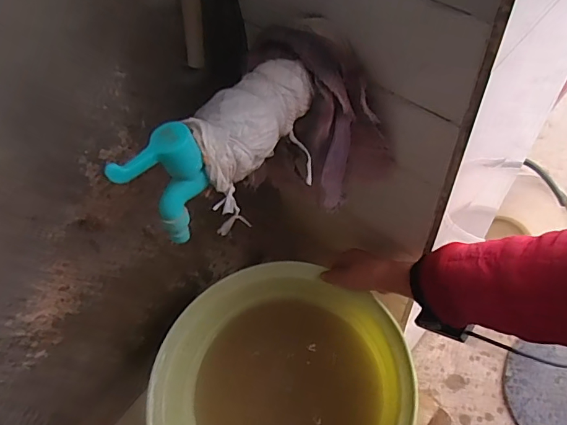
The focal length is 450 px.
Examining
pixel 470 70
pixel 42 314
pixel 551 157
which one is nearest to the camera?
pixel 470 70

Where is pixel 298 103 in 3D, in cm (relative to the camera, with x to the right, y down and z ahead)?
(1.4, -9.4, 39.2)

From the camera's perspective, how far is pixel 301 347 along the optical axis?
70.0cm

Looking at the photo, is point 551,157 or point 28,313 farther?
point 551,157

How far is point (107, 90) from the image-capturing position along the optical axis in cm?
43.8

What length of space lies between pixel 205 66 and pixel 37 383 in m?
0.446

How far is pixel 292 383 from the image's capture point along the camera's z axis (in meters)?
0.686

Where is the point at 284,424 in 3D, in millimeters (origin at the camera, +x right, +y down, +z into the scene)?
(3, 315, 662)

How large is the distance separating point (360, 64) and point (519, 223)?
1.098 m

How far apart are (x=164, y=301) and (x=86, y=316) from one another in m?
0.127

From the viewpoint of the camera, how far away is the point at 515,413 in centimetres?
107.4

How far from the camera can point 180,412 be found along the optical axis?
605 millimetres

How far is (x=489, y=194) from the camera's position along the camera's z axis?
127.1 centimetres

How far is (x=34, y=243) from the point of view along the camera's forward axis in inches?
18.66

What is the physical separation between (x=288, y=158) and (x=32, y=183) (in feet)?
0.792

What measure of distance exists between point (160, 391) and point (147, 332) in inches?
5.05

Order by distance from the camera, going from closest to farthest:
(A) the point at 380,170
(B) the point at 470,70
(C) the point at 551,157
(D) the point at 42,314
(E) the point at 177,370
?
1. (B) the point at 470,70
2. (A) the point at 380,170
3. (D) the point at 42,314
4. (E) the point at 177,370
5. (C) the point at 551,157

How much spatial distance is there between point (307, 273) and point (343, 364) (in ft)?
0.523

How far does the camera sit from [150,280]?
65.0cm

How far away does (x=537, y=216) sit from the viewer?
1233 millimetres

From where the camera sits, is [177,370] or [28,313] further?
[177,370]

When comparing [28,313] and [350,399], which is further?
[350,399]

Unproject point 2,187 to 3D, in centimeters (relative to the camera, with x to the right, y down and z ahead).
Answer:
(-24.2, -2.1, 41.7)
